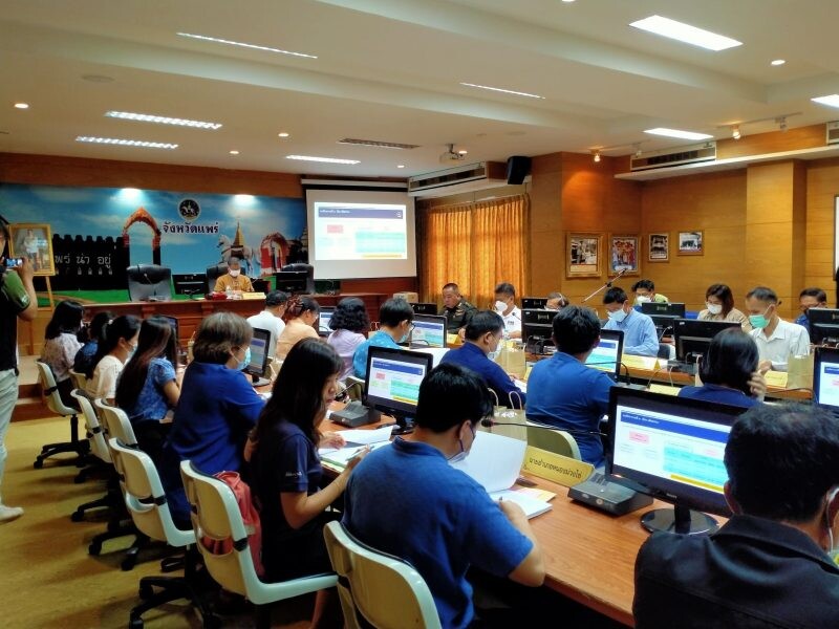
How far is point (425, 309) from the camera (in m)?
7.83
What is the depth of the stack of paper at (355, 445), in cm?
286.9
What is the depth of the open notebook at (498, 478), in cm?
212.3
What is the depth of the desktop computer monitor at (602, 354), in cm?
444.5
